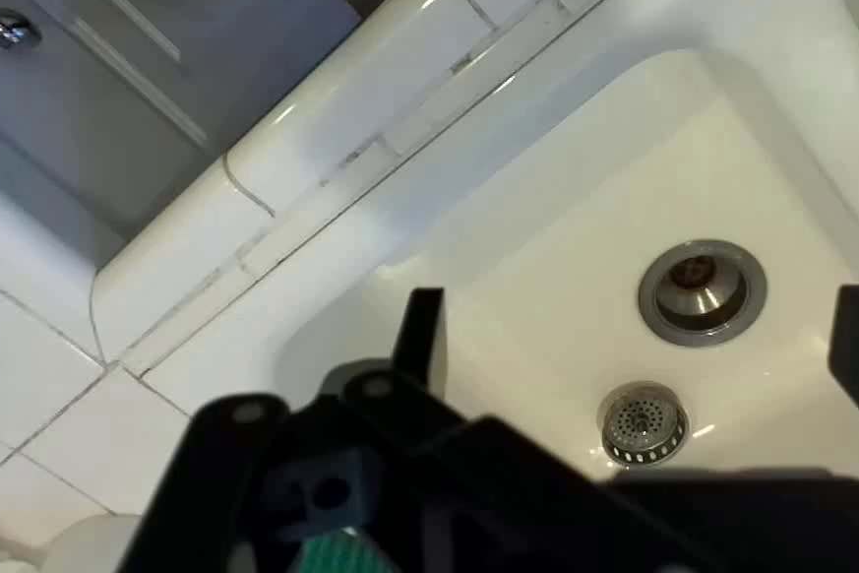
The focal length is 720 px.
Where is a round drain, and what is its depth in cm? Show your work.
Pixel: (703, 286)
Edge pixels: (639, 293), (766, 293)
Size in pixels = 766 - 639 = 127 px
True size ≈ 11.3 cm
Distance = focal length · true size / size in pixels = 720 · 11.3 / 127 = 64.1 cm
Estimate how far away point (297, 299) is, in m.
0.410
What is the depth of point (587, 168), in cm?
58.8
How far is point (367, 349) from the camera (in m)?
0.581
